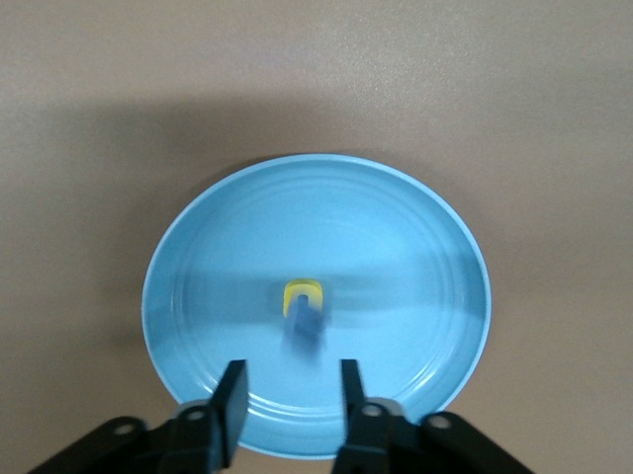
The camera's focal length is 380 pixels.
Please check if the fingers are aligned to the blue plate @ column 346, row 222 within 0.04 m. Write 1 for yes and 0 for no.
0

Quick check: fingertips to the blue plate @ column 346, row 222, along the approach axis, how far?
0.063 m

